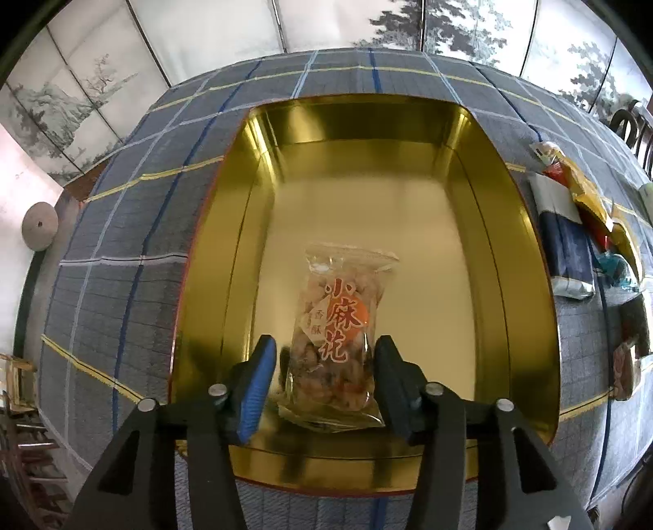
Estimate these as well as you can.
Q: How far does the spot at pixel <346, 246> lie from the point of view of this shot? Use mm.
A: The camera is 159 mm from the spot at pixel <346, 246>.
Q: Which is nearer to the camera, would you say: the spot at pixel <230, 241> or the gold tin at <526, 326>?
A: Going with the gold tin at <526, 326>.
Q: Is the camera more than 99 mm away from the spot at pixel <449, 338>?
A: yes
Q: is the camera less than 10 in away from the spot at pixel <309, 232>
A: yes
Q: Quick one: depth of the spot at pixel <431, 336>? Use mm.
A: Depth: 134 mm.
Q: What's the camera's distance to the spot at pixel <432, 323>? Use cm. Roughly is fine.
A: The spot at pixel <432, 323> sits about 14 cm away.
